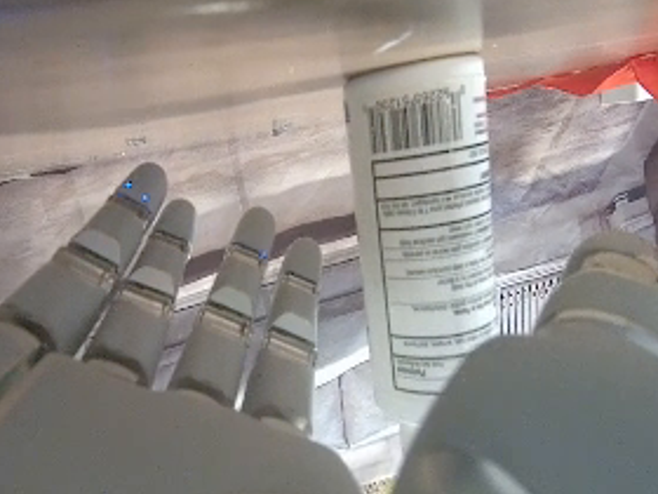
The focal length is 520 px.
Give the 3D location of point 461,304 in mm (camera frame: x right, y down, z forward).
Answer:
(37, 16, 164)

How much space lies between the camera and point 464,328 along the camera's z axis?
6.51 inches

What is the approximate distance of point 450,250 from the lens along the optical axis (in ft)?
0.524

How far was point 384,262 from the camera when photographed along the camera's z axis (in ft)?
0.542

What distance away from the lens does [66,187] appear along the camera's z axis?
2.302 ft

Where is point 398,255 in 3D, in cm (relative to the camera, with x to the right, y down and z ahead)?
(1.9, 0.3, 16.2)

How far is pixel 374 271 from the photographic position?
0.554ft

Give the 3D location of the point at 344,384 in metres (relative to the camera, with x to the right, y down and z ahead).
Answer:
(0.019, 0.213, 0.883)

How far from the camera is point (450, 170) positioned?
0.156 m

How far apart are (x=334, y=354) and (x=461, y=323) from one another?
697 millimetres

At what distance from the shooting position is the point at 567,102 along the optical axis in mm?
1008

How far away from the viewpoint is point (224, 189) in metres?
0.787

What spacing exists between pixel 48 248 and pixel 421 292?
2.273 feet

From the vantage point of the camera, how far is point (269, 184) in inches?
31.97
